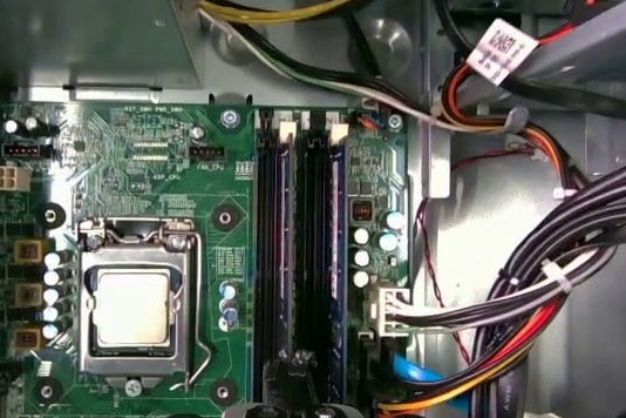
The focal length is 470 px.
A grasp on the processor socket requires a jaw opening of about 3.1 cm.
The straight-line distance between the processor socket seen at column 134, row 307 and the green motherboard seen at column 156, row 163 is 6.1 cm.
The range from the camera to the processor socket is 19.4 cm.
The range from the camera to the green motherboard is 20.2 cm.
